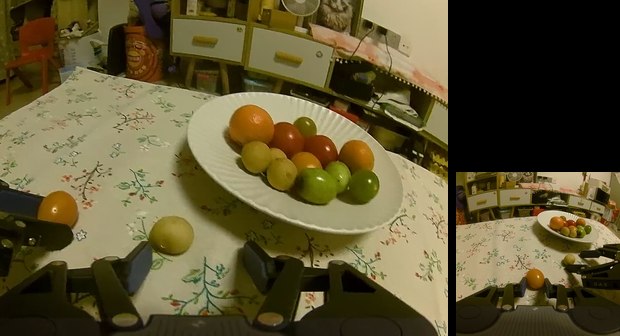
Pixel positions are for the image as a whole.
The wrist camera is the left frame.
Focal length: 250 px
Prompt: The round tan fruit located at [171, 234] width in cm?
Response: 2.8 cm

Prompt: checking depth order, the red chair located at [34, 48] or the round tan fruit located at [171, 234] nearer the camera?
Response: the round tan fruit

